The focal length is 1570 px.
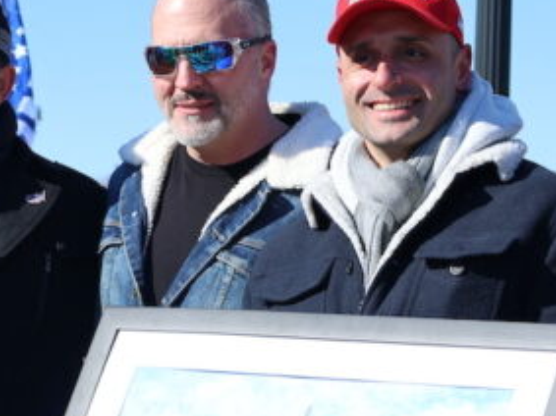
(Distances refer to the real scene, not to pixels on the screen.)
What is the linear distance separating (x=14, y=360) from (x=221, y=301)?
1.67 feet

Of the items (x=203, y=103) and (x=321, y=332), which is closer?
(x=321, y=332)

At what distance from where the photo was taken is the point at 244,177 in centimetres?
400

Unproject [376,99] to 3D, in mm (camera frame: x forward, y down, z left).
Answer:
(3340, -227, -202)

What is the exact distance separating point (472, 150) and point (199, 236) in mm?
944

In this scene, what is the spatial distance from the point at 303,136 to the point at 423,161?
79cm

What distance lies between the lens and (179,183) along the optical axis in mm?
4121

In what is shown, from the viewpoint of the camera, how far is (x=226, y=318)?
2.85 meters

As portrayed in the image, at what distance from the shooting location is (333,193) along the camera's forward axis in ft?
11.2

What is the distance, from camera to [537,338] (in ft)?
8.44

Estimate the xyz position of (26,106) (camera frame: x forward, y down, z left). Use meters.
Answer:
(12.96, -0.85, 2.09)

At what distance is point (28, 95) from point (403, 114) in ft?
32.5

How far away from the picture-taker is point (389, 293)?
3193mm

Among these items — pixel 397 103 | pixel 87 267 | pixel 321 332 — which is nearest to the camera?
pixel 321 332

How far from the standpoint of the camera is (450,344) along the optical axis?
104 inches

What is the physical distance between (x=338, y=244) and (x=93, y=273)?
2.85 feet

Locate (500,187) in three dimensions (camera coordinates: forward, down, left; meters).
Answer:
(3.24, -0.04, -0.44)

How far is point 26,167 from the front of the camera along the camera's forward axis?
3974mm

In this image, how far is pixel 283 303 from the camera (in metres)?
3.39

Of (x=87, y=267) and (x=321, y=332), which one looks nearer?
(x=321, y=332)

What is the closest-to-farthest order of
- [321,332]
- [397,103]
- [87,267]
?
[321,332], [397,103], [87,267]

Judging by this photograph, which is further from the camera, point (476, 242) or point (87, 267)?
point (87, 267)

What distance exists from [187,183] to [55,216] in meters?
0.40
